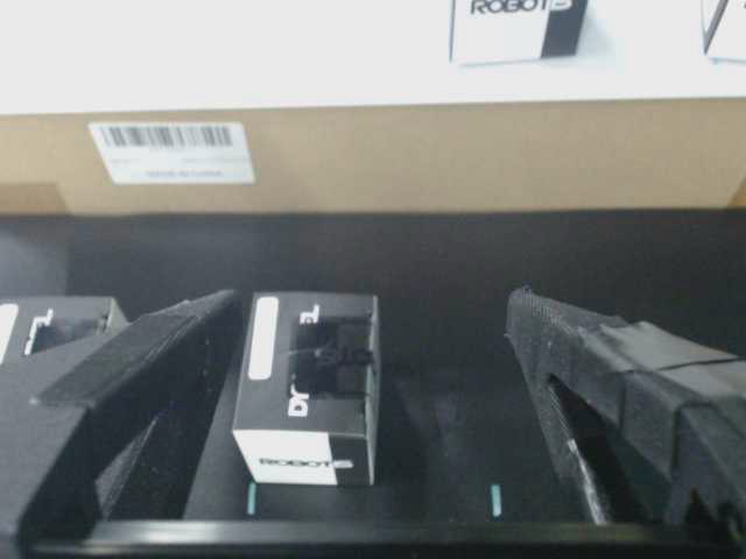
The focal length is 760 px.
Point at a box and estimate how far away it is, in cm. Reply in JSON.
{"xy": [309, 389], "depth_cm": 28.1}
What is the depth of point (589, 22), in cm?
30.4
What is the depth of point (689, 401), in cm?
9.1
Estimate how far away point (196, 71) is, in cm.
30.0
